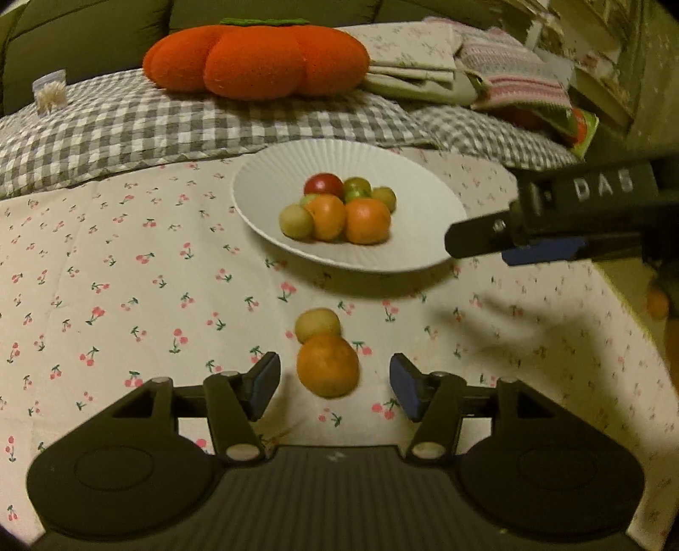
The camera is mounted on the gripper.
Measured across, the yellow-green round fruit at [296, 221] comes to 1 inch.
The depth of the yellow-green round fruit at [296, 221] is 9 inches.
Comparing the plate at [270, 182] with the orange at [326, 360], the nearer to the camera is the orange.
